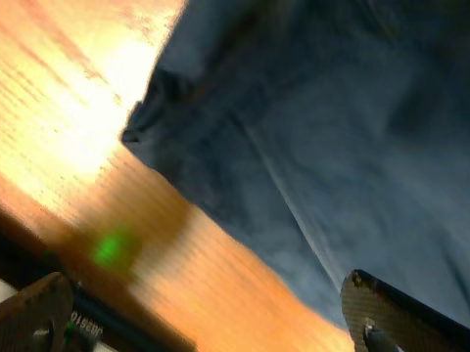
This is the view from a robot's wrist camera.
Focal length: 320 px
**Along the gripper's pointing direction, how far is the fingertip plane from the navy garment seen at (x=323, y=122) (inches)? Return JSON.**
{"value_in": 2.6}

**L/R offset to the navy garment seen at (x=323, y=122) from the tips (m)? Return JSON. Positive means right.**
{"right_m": 0.053}

